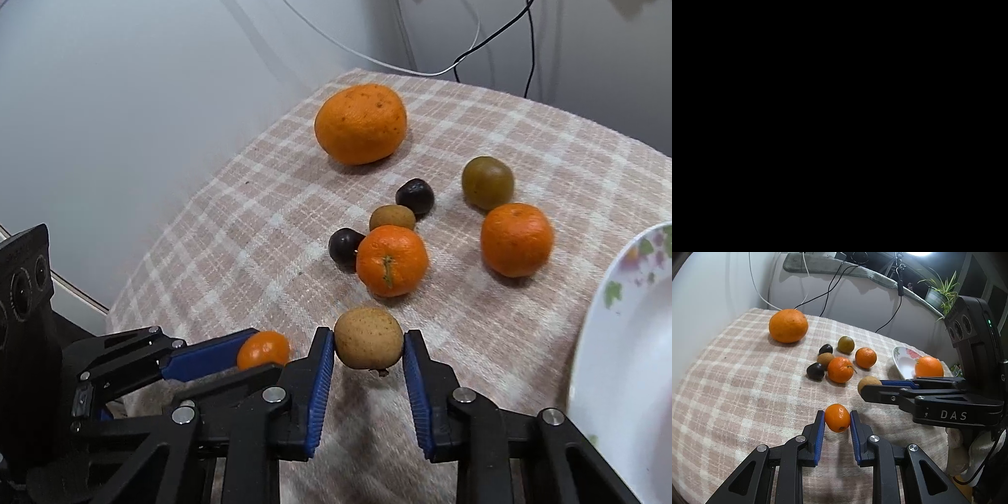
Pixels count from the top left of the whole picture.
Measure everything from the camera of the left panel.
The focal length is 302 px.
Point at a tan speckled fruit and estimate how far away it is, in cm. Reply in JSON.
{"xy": [369, 352], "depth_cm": 10.8}
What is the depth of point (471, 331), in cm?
14.1
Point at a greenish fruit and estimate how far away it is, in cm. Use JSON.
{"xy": [487, 182], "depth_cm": 16.0}
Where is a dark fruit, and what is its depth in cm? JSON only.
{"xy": [346, 247], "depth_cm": 17.3}
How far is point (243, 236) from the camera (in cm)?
23.1
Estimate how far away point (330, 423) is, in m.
0.135
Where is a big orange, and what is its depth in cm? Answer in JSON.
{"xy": [360, 123], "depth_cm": 19.7}
